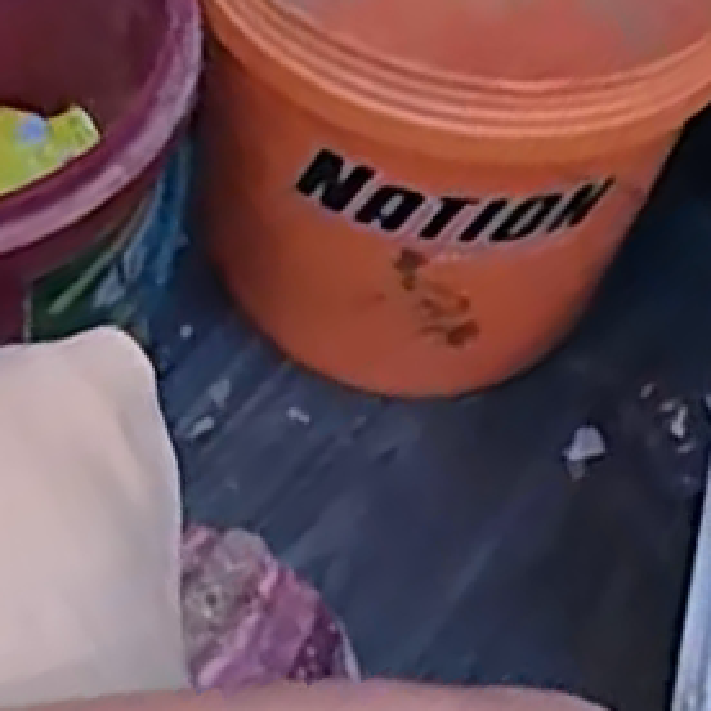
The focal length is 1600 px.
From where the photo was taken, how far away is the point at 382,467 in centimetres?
98.0

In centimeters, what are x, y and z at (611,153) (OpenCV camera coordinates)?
(12.3, -9.7, 77.5)

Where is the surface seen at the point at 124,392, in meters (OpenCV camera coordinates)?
(-0.069, 0.011, 0.478)

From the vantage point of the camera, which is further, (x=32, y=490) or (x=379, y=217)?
(x=379, y=217)

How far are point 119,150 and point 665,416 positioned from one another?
403mm

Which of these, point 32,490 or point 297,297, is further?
point 297,297

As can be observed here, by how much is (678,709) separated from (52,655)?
1.120ft

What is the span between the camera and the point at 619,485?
961mm

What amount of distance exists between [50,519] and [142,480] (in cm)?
4.3

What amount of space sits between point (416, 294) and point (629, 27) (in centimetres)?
19.1

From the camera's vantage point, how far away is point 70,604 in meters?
0.437

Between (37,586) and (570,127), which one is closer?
(37,586)

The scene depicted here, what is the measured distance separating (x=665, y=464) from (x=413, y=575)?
16.3 centimetres

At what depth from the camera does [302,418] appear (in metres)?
0.987

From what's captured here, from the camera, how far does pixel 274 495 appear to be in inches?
37.68

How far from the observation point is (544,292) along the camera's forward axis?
0.924 metres

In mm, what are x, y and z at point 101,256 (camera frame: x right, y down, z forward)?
(-122, -48, 764)

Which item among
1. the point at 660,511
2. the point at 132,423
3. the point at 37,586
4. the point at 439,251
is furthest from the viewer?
the point at 660,511

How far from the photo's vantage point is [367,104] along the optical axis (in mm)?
756

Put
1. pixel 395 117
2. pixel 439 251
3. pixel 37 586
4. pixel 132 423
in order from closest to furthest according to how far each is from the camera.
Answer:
1. pixel 37 586
2. pixel 132 423
3. pixel 395 117
4. pixel 439 251

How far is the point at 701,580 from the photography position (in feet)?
2.336

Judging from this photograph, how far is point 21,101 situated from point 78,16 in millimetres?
82

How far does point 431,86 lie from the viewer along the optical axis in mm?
749
